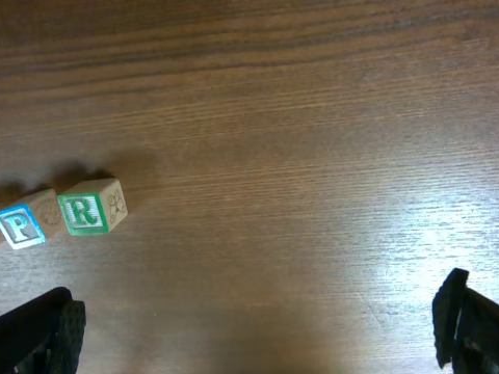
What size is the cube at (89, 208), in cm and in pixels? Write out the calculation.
True size ≈ 4.0 cm
Opposite edges: (64, 215), (123, 200)
Apparent size = √((123 − 64)² + (215 − 200)²) = 61 px
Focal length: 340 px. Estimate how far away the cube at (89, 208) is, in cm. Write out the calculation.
Depth = focal length × true size / apparent size = 340 × 4.0 / 61 = 22.3 cm
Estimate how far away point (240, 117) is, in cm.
22.3
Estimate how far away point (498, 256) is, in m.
0.238
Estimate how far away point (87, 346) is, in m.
0.306
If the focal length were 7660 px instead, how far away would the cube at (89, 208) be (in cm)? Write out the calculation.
Depth = focal length × true size / apparent size = 7660 × 4.0 / 61 = 502.3 cm
